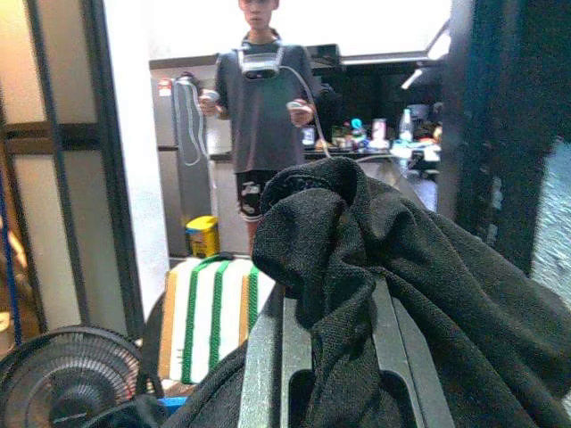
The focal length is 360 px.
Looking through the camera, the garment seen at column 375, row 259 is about 9.6 cm away.
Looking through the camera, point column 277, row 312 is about 8.0 cm away.
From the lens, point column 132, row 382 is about 68.2 cm away.
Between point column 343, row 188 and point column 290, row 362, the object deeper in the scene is point column 343, row 188.
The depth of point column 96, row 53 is 120.9 cm.
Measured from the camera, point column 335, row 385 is 6.7 cm away.
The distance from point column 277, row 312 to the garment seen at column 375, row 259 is 3.2 cm.
